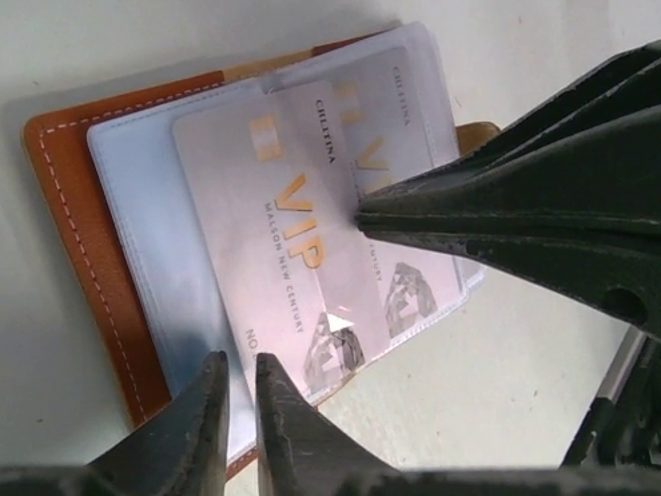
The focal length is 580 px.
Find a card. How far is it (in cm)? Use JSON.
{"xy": [261, 146], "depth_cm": 15.1}
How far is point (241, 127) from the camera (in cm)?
14.7
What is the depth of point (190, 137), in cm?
13.8
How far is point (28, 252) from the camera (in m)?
0.125
